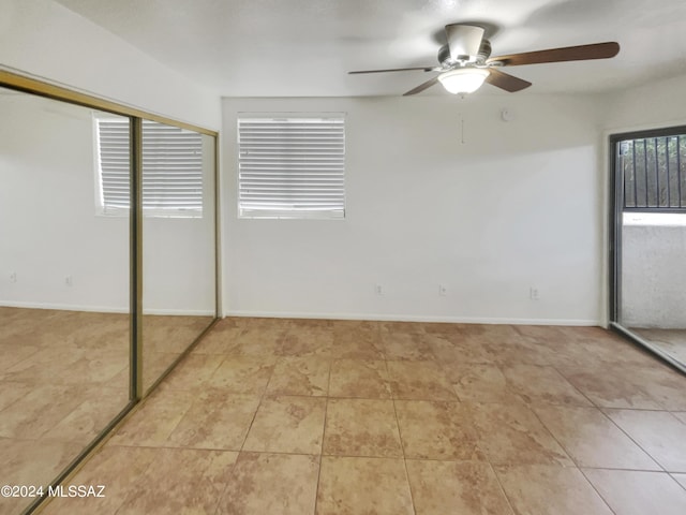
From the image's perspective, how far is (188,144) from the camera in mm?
3291

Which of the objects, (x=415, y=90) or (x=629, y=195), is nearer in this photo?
(x=415, y=90)

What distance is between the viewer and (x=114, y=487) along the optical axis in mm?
1810

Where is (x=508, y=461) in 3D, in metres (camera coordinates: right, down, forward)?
(0.92, 1.14, 1.99)

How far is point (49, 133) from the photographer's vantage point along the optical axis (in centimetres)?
182

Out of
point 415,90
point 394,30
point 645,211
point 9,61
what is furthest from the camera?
point 645,211

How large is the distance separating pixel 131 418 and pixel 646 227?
15.7 ft

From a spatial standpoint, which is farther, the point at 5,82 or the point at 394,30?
the point at 394,30

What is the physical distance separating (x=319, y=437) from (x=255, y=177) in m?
2.86

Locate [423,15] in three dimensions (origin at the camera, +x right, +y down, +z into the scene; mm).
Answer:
(447, -1334, 1967)

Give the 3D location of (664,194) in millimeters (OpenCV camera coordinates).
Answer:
(3020, -590, 3352)

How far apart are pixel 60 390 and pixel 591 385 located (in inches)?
143

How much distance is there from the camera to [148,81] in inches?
99.2

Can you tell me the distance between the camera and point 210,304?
3.93 m

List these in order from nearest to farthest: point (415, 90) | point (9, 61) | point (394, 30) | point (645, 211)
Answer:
point (9, 61)
point (394, 30)
point (415, 90)
point (645, 211)

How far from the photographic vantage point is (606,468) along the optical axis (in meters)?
1.94

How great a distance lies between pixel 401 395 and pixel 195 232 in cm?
241

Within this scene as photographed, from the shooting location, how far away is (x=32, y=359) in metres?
1.80

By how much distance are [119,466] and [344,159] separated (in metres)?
3.23

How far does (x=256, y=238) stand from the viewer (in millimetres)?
4082

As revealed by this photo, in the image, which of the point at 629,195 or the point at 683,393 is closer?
the point at 683,393

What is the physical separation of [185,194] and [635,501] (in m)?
3.71

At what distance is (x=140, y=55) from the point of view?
244 cm
